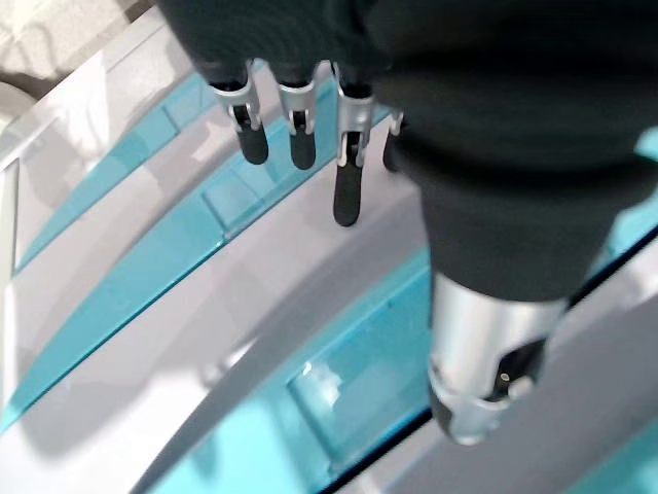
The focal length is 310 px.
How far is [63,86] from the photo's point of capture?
0.428 meters

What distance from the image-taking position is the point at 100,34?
502 millimetres

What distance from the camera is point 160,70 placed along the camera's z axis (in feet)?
1.144

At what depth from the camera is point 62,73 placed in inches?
20.24

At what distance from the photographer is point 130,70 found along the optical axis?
37.5cm

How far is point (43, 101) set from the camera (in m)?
0.434

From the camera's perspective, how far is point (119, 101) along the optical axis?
0.352 meters
